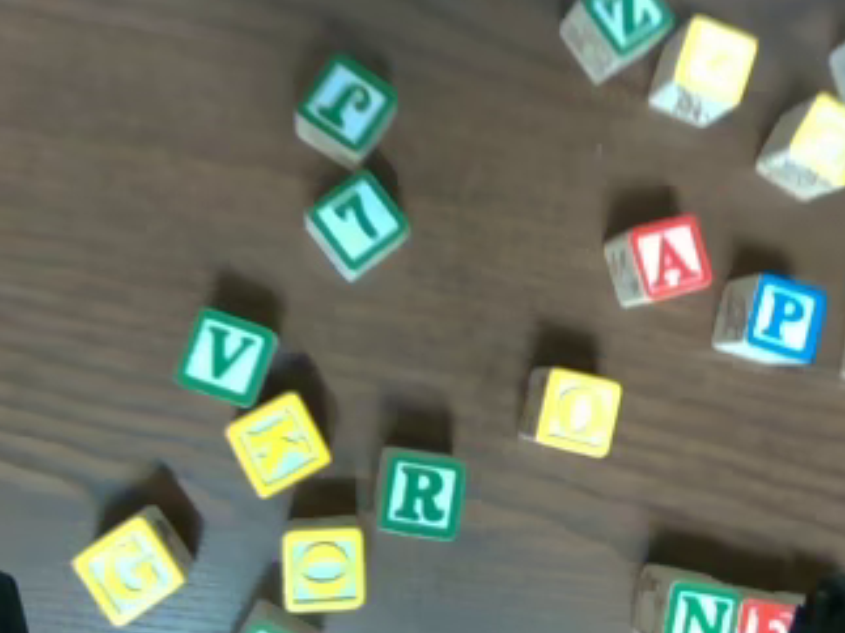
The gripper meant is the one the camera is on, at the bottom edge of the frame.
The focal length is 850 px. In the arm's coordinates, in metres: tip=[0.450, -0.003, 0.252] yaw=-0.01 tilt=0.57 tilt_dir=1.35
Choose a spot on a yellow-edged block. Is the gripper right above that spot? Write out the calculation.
Yellow-edged block: at (132, 566)
Spot straight below the gripper: (320, 474)
Offset right in the picture ≈ -0.068 m
Offset up in the picture ≈ -0.033 m
Picture right, in the arm's axes = (cos(yaw), sin(yaw)) = (cos(-0.01), sin(-0.01)) = (1.000, -0.010)
Picture up, in the arm's axes = (-sin(yaw), cos(yaw)) = (0.010, 1.000)
Move = offset right × picture right + offset up × picture up = -0.068 × (1.000, -0.010) + (-0.033) × (0.010, 1.000) = (-0.068, -0.032) m
Goal = tip + move = (0.450, -0.003) + (-0.068, -0.032) = (0.382, -0.035) m
Length of the move = √((-0.068)² + (-0.032)²) = 0.075 m
Lined up (within 0.02 m)? 0.075 ≥ 0.02, so no
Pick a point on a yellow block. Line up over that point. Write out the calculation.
Yellow block: at (278, 443)
Spot straight below the gripper: (320, 474)
Offset right in the picture ≈ -0.015 m
Offset up in the picture ≈ 0.012 m
Picture right, in the arm's axes = (cos(yaw), sin(yaw)) = (cos(-0.01), sin(-0.01)) = (1.000, -0.010)
Picture up, in the arm's axes = (-sin(yaw), cos(yaw)) = (0.010, 1.000)
Move = offset right × picture right + offset up × picture up = -0.015 × (1.000, -0.010) + 0.012 × (0.010, 1.000) = (-0.015, 0.012) m
Goal = tip + move = (0.450, -0.003) + (-0.015, 0.012) = (0.435, 0.009) m
Length of the move = √((-0.015)² + 0.012²) = 0.019 m
Lined up to begin with (within 0.02 m)? 0.019 < 0.02, so yes
